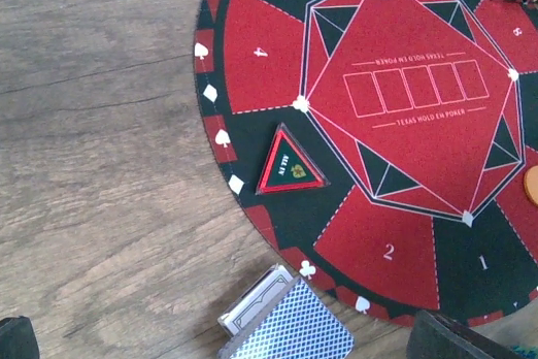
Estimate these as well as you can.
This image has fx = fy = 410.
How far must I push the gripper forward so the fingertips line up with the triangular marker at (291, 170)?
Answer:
About 25.9 centimeters.
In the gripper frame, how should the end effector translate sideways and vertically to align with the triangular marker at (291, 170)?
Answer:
Right 6.1 centimeters and down 6.1 centimeters.
